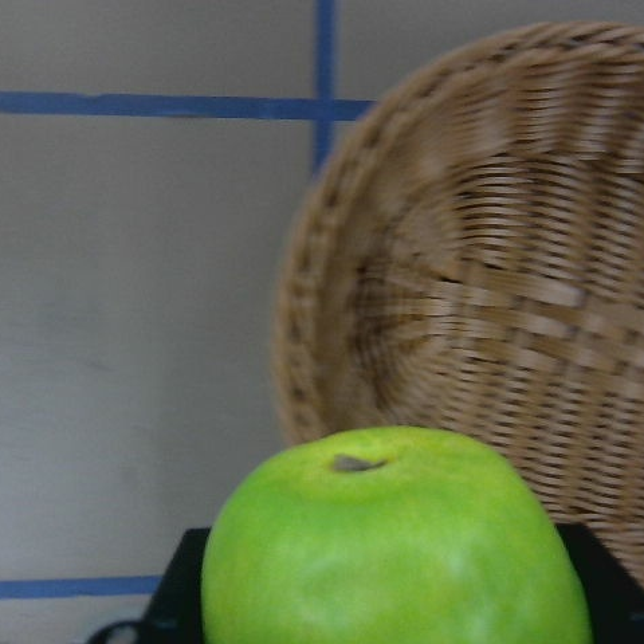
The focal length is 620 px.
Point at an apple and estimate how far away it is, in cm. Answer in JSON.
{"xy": [374, 535], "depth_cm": 11.4}
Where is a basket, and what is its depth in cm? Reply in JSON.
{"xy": [523, 267], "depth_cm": 30.1}
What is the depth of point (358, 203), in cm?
24.8
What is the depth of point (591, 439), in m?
0.31
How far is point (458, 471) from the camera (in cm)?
13.3
